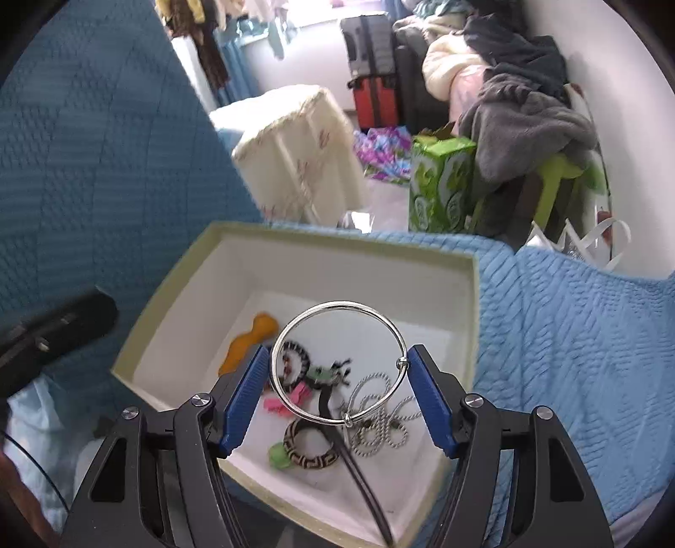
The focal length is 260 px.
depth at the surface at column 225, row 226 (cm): 24
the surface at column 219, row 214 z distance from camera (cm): 31
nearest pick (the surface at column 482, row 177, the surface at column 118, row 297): surface at column 118, row 297
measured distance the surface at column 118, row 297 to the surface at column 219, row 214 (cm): 17
